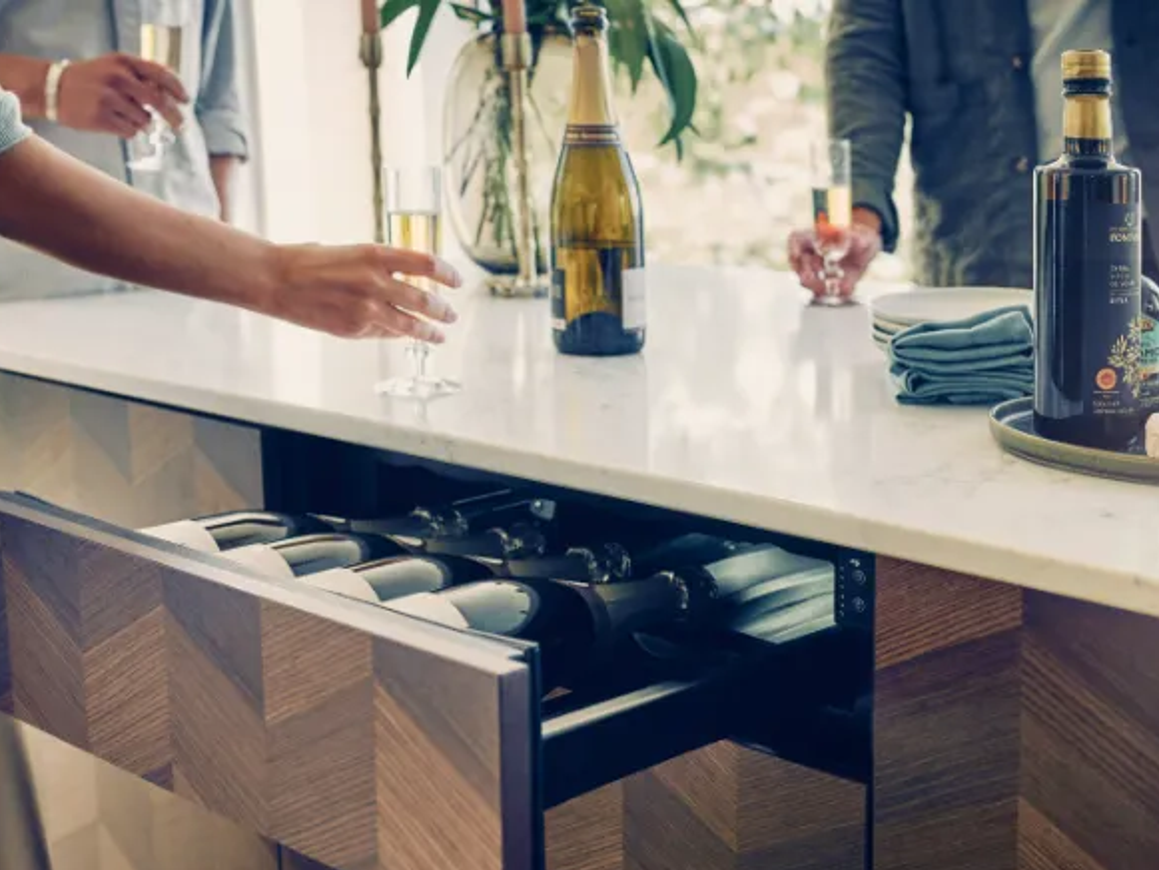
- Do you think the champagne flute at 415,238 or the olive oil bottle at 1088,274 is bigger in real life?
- the olive oil bottle
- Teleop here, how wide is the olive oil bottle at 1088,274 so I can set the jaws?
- approximately 0.07 metres
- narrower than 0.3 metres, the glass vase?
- yes
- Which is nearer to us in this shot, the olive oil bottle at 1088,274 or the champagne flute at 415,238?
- the olive oil bottle
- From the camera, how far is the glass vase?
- approximately 3.22 metres
